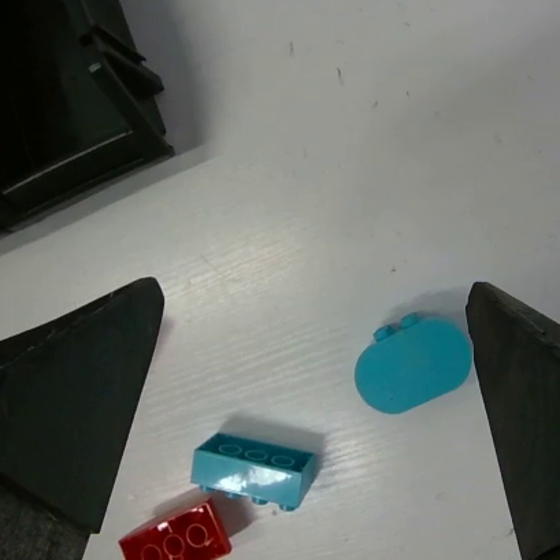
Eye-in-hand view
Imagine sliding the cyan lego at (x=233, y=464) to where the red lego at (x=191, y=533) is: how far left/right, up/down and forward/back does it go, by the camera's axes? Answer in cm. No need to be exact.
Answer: left by 3 centimetres; down by 5 centimetres; forward by 1 centimetre
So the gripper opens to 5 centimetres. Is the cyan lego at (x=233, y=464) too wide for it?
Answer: no
